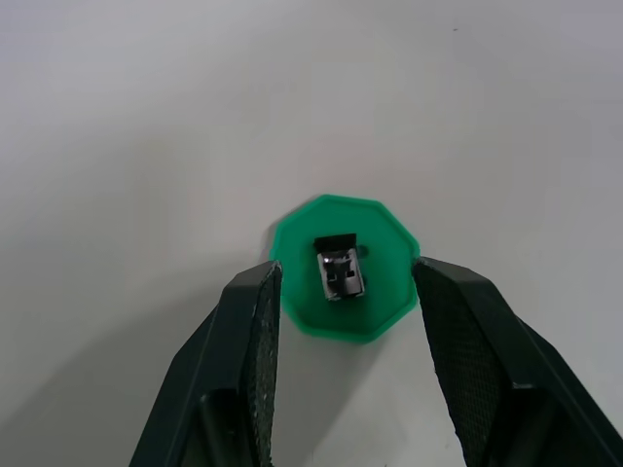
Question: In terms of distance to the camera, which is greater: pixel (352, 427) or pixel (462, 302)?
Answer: pixel (352, 427)

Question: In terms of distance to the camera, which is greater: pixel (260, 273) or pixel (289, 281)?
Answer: pixel (289, 281)

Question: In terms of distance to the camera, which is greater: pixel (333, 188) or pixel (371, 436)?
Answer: pixel (333, 188)

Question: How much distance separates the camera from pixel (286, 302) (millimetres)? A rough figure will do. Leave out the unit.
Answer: 109

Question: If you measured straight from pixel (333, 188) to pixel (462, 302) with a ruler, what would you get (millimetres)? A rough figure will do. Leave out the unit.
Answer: 63

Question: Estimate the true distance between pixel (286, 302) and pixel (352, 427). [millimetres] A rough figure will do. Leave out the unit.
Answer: 37

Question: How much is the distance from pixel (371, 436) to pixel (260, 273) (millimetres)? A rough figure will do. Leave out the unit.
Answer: 51

